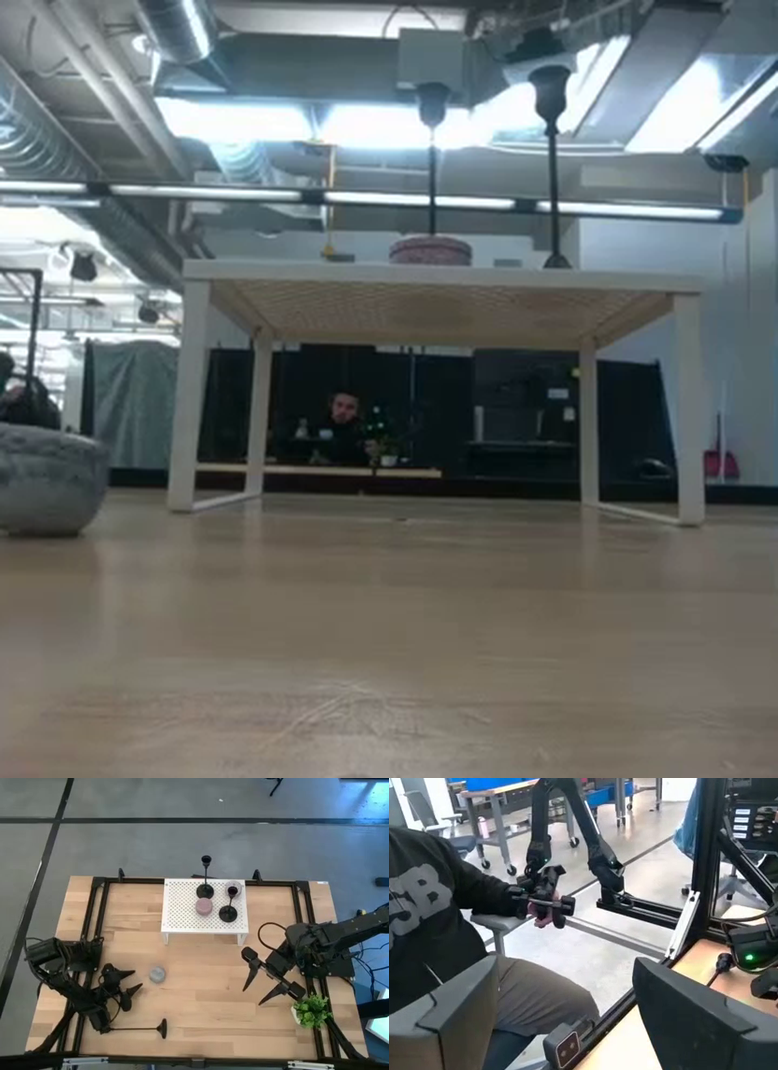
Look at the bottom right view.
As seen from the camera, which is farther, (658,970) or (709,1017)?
(658,970)

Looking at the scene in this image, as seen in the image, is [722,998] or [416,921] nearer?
[722,998]

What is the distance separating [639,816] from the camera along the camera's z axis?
16.952 feet

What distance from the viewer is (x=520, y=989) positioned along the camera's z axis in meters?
0.850

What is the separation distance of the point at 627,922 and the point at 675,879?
33.35 inches

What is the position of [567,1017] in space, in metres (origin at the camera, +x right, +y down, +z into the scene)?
(-0.043, 0.244, 0.805)

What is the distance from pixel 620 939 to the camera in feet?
7.138

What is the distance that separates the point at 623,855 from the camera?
363.0cm

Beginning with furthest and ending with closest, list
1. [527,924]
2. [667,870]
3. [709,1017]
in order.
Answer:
1. [667,870]
2. [527,924]
3. [709,1017]

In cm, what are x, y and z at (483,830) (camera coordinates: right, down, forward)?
(-121.4, -112.5, 351.5)

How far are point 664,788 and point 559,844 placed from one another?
95.10 inches

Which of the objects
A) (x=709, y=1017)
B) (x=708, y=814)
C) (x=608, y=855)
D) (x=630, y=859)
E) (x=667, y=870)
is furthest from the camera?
(x=630, y=859)

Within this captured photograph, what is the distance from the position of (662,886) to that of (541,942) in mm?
1257

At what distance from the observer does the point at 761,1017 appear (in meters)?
0.070

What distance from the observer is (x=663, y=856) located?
3464mm

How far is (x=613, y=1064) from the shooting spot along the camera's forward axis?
44.6cm

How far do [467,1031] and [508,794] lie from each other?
385.7 centimetres

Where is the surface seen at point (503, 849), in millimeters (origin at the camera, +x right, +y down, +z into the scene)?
(-923, -857, 3393)

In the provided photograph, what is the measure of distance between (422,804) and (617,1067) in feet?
10.443

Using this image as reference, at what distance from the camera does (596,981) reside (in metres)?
1.808

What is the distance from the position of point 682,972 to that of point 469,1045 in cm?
58.2

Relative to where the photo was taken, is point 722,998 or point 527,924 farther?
point 527,924

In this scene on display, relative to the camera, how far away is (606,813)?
5.231 metres
